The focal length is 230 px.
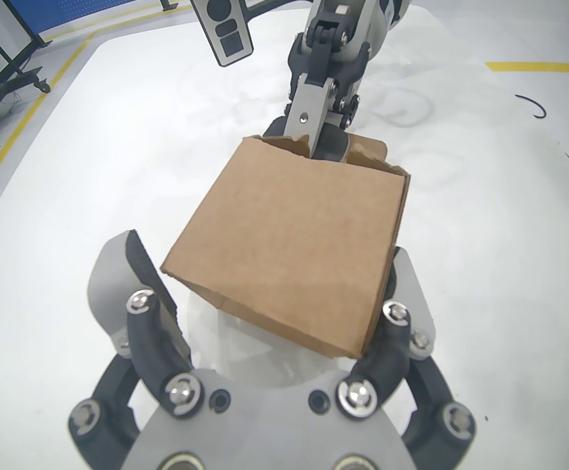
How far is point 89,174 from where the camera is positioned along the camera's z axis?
0.229 metres

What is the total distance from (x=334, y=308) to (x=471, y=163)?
0.223 metres

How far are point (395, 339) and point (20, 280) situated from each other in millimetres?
280

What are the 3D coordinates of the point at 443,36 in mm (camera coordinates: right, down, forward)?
(239, -296, 336)

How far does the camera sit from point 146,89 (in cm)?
29.9

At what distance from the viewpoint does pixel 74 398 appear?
13.1 centimetres

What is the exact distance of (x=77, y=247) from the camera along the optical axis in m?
0.187

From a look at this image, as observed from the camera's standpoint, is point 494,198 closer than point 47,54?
Yes

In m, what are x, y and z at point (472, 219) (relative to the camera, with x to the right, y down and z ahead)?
(0.148, -0.012, 0.185)

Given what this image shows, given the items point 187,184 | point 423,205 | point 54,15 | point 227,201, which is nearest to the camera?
point 227,201

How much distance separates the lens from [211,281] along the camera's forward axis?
0.277ft

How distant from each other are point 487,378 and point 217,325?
0.166 m

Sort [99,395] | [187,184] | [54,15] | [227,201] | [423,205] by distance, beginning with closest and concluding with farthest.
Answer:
[99,395]
[227,201]
[423,205]
[187,184]
[54,15]

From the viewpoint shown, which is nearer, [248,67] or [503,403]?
[503,403]

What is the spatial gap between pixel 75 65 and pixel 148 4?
1.033 meters

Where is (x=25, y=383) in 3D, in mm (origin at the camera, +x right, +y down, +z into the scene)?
(-179, 103, 134)

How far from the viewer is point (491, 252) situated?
6.71 inches

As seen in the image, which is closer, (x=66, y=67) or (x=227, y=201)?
(x=227, y=201)

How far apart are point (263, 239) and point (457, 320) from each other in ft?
0.464

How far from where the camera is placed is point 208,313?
6.08 inches

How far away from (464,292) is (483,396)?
61 mm

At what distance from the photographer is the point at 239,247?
0.298 ft

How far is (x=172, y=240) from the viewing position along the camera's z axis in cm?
18.6
